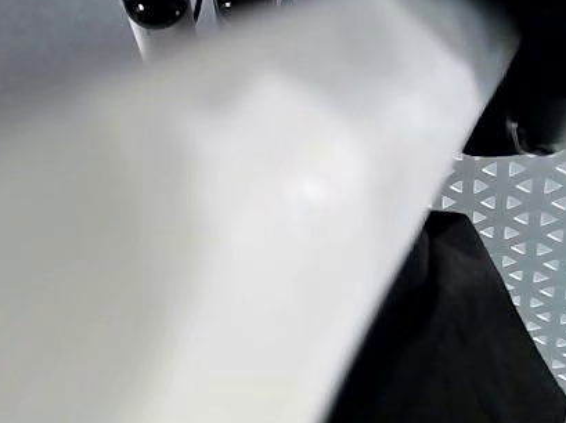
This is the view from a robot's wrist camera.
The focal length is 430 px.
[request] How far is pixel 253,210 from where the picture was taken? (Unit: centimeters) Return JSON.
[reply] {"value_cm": 6.6}
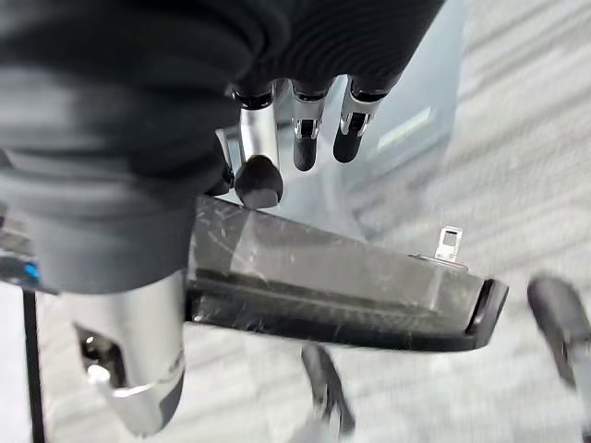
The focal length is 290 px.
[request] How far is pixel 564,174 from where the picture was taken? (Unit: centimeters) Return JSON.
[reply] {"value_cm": 48.9}
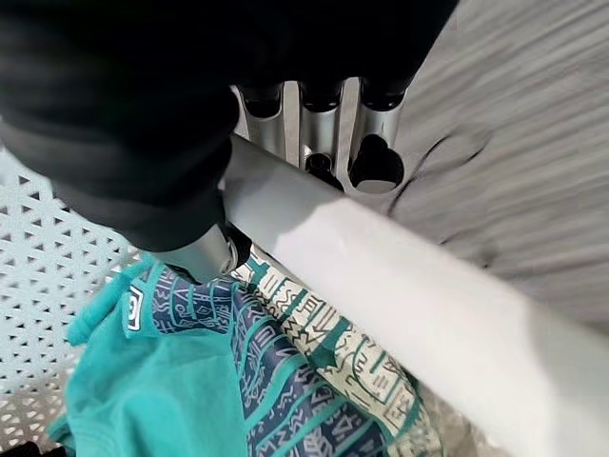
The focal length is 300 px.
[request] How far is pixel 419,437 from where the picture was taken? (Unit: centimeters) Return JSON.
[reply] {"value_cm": 12.1}
